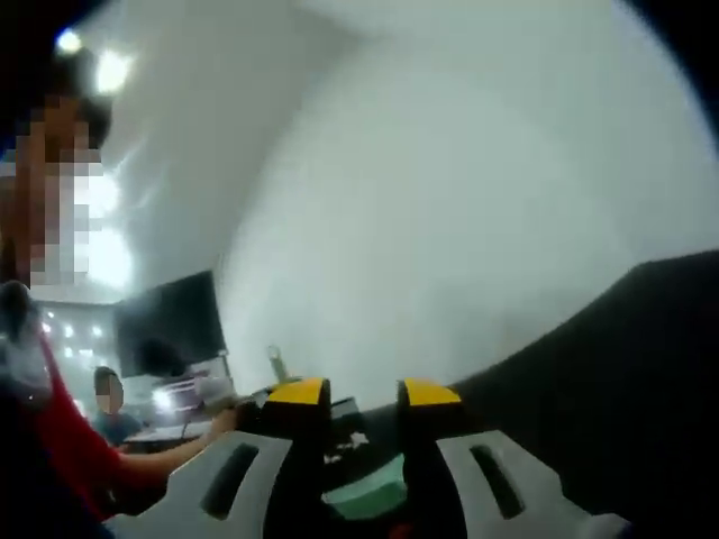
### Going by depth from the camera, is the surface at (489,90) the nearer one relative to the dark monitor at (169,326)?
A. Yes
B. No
A

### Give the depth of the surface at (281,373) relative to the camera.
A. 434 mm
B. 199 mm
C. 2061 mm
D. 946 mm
A

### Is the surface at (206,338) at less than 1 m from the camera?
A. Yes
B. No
A

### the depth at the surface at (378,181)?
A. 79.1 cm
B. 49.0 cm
A

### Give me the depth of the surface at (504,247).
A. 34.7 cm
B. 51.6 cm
B

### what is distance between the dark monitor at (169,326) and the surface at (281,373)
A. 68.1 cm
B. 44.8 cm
A

